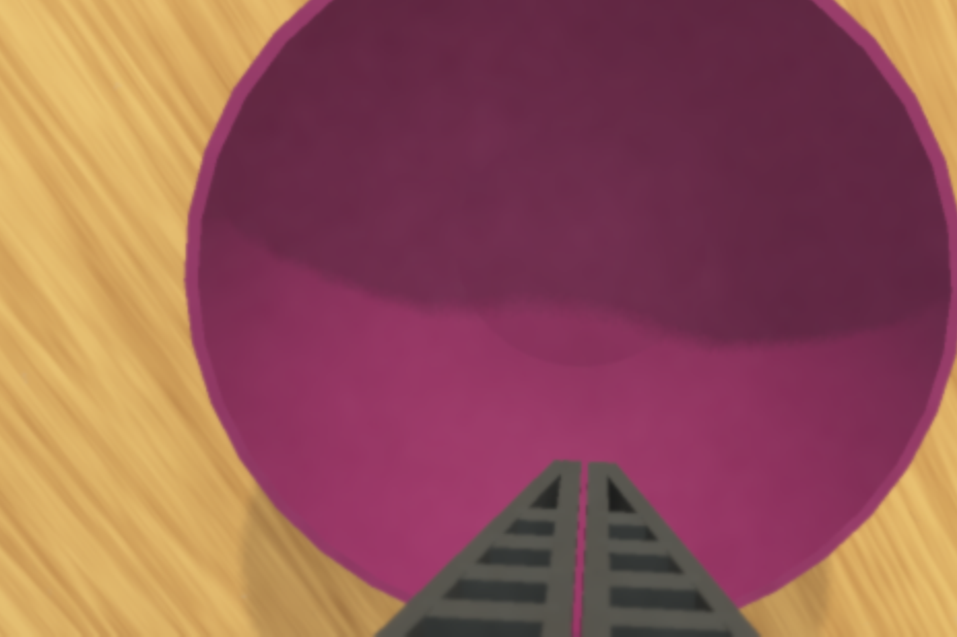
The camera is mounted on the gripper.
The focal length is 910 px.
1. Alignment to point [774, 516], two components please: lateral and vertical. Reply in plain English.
Needs 1.8 inches right and 2.6 inches down to point at point [774, 516].
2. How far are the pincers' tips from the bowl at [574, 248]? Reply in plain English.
It measures 5.5 inches.
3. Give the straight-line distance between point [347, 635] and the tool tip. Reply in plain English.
It measures 8.5 inches.
